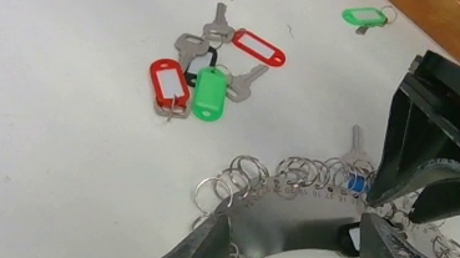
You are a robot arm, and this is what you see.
- If detections are sorted by top-left-origin y in descending order, which comes first, the small key at pixel (x=238, y=90) or the red-tagged key at pixel (x=249, y=43)?
= the small key
- If the gripper's lateral error is its position minus the small key at pixel (x=238, y=90)'s, with leftward positive in the camera view, is that error positive or negative?
= negative
